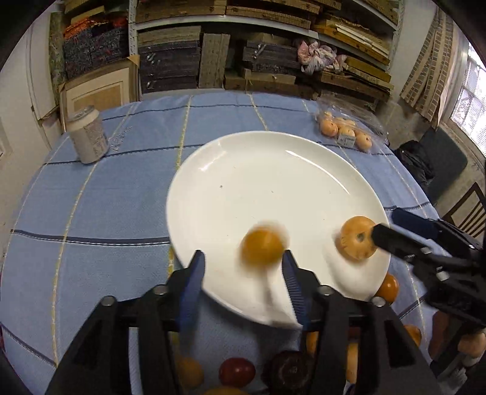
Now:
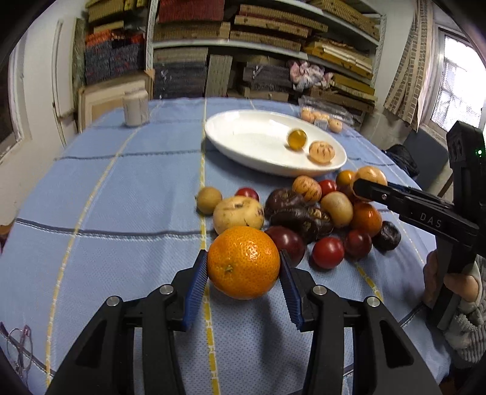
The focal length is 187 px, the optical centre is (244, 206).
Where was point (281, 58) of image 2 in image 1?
[288, 36]
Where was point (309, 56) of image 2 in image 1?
[319, 34]
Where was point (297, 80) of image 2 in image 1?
[306, 61]
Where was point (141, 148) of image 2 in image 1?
[92, 224]
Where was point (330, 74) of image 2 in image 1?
[343, 57]
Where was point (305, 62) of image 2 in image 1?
[315, 42]
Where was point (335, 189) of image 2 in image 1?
hidden
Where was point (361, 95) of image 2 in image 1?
[376, 82]
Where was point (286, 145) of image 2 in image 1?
hidden
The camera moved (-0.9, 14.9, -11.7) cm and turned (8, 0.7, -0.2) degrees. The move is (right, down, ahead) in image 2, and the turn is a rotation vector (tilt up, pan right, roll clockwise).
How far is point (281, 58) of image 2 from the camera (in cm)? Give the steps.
Same point in image 1: (288, 36)
Lens distortion: too large to triangulate
Depth: about 110.4 cm
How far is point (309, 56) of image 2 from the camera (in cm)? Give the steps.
Same point in image 1: (319, 34)
Lens distortion: too large to triangulate
Depth: about 101.9 cm
